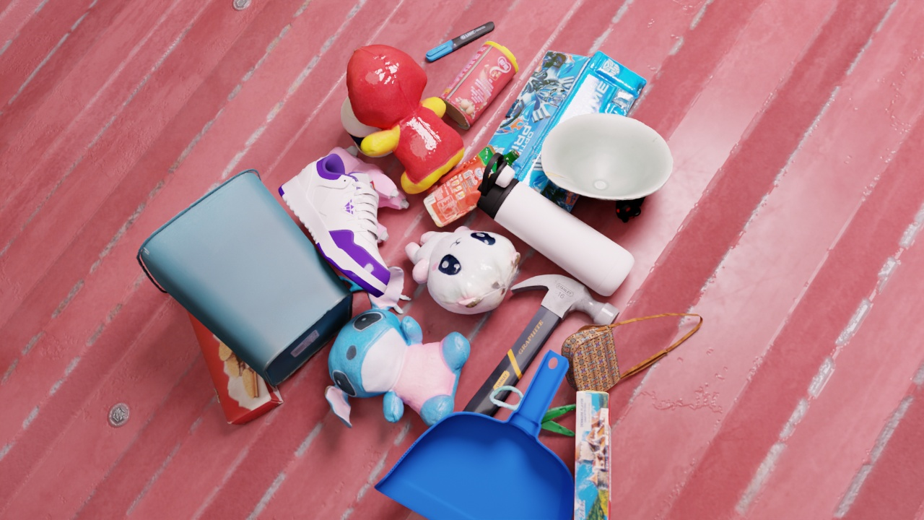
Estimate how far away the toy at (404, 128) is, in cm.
94.7
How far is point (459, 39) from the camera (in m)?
1.069
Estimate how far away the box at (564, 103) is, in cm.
97.5
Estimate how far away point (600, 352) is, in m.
0.838
